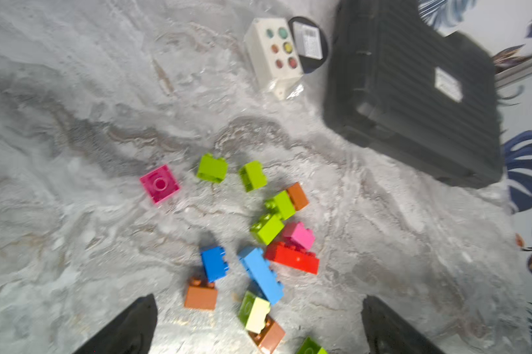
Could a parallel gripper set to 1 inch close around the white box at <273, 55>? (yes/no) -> No.
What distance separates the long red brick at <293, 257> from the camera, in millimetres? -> Approximately 278 millimetres.
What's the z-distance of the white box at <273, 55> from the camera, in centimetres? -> Approximately 30.8 centimetres.
